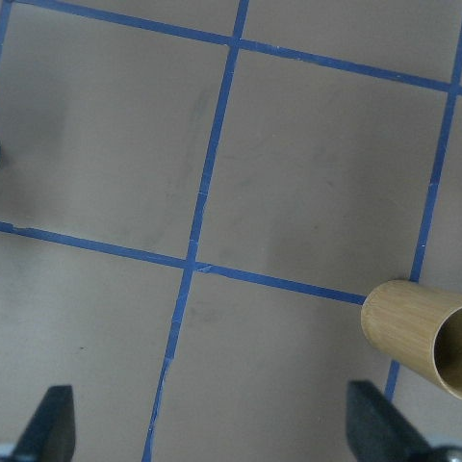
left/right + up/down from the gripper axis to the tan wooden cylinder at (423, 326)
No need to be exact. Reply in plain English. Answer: Move the gripper 19 cm to the right and 4 cm down.
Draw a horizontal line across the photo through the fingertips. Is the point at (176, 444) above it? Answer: No.
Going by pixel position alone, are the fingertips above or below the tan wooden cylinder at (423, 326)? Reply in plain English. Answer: The fingertips appear below the tan wooden cylinder at (423, 326) in the image.
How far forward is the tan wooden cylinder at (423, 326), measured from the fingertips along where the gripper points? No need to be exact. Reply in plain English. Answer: Around 20 cm forward.
